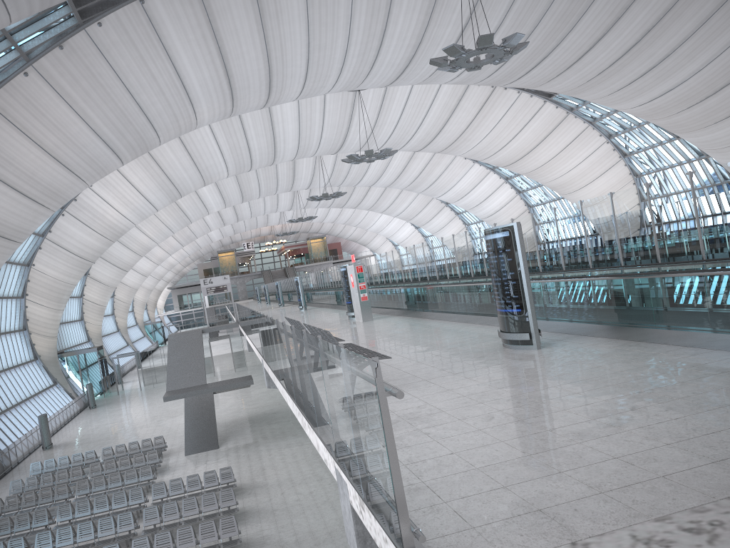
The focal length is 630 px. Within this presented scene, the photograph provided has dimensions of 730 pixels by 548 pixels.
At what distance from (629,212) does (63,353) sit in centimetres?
4908

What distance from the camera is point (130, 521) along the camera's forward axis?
18622 mm

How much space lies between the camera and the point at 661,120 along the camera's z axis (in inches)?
1584

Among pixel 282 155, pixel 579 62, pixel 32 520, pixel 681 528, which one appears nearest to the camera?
pixel 681 528

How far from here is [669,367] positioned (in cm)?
672

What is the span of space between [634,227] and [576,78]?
29.3 meters

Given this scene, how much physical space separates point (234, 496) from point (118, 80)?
57.5ft

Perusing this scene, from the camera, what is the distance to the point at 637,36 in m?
32.8

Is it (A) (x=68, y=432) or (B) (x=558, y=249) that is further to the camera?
(A) (x=68, y=432)

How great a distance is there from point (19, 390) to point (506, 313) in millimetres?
38214

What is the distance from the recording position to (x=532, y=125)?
5057 cm

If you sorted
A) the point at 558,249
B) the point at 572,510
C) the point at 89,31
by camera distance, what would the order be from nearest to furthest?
the point at 572,510, the point at 558,249, the point at 89,31

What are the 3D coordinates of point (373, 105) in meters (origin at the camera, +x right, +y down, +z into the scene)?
(0.60, -12.41, 46.53)

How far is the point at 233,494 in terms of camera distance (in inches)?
730

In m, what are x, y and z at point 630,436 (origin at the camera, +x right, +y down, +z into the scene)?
(1.97, 1.20, 4.69)

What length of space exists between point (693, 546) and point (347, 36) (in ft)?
96.2

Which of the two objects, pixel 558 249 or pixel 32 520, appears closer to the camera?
pixel 558 249

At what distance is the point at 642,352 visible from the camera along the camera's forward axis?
25.4 feet

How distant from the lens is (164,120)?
98.4 feet

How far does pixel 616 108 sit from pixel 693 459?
41.5 meters

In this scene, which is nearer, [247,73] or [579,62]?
[247,73]

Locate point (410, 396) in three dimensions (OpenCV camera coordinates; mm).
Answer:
(539, 1434, 7413)

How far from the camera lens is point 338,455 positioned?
5.12m
